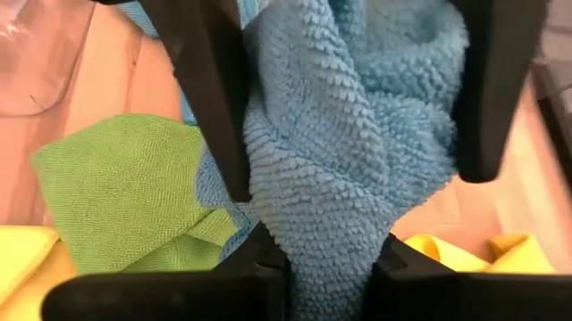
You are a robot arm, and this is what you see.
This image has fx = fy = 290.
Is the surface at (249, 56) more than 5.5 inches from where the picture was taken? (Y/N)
N.
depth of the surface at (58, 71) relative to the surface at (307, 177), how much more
The depth of the surface at (58, 71) exceeds that of the surface at (307, 177) by 7.1 inches.
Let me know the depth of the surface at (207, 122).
The distance between the lens and the surface at (207, 122) is 2.7 inches.
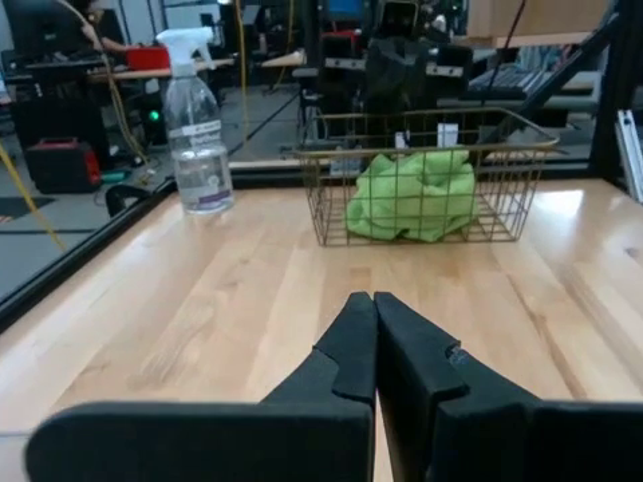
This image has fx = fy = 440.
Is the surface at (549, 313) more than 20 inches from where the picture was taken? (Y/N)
N.
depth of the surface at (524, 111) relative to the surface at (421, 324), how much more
The depth of the surface at (524, 111) exceeds that of the surface at (421, 324) by 23.3 inches.
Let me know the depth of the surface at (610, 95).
The distance between the lens and the surface at (610, 95) is 25.8 inches.
